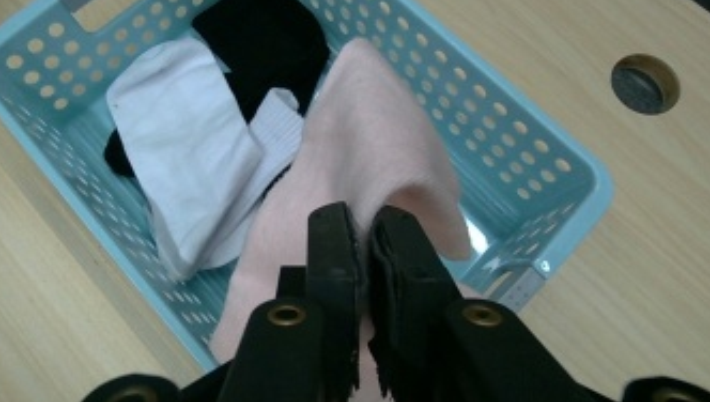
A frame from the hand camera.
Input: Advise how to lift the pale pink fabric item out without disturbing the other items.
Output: Pinch it firmly between the jaws and lift it slowly straight up, checking that nothing else is caught with it.
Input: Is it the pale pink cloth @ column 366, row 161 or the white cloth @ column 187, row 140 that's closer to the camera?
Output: The pale pink cloth
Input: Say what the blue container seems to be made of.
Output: It seems to be made of plastic.
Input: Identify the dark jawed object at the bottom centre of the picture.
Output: It is a black gripper with two jaws.
